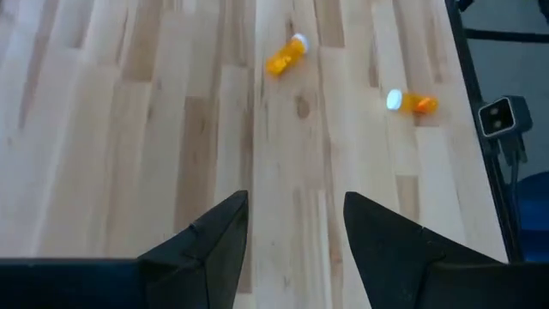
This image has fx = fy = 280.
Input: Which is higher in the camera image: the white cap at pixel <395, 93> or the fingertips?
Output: The white cap at pixel <395, 93>.
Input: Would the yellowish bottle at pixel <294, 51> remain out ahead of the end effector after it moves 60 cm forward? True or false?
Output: False.
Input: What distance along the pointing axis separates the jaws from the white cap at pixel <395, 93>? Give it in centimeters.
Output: 28.2 cm.
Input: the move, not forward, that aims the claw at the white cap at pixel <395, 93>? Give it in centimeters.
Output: 14.9 cm to the right, then 0.8 cm up.
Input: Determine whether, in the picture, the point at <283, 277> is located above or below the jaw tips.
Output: Below.
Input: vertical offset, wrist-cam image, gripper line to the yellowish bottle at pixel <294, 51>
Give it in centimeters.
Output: 6.2 cm up.
